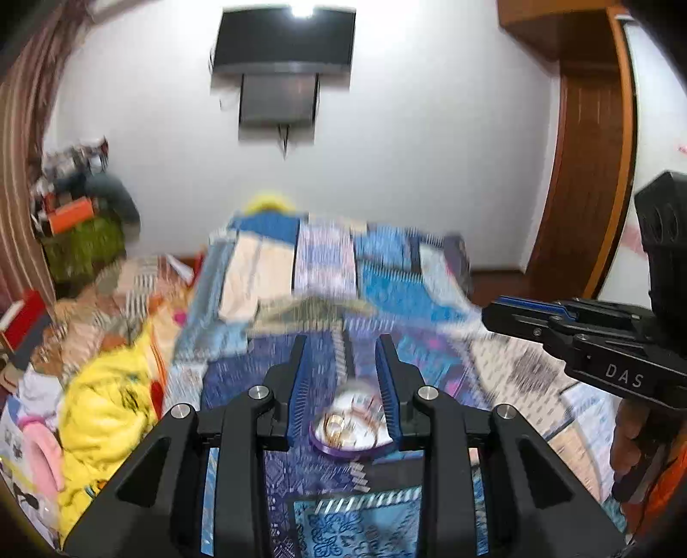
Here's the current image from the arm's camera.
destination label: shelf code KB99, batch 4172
Which of pixel 530,319 and pixel 345,426 is at the front, depth-wise?
Pixel 530,319

From the camera, how far is the point @ 386,292?
Roughly 695 millimetres

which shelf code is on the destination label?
shelf code KB99

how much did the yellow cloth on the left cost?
can't tell what the yellow cloth cost just from a photo.

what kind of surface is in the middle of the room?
a bed with a patchwork cover

Find the real distance, not the image one, between the jewelry dish @ 352,429 and the point @ 386,292.
Roughly 472 millimetres

which is deeper the jewelry dish @ 352,429 or pixel 208,117
Pixel 208,117

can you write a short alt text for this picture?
a black gripper reaches toward a small container on a patchwork-covered bed in a cluttered room.

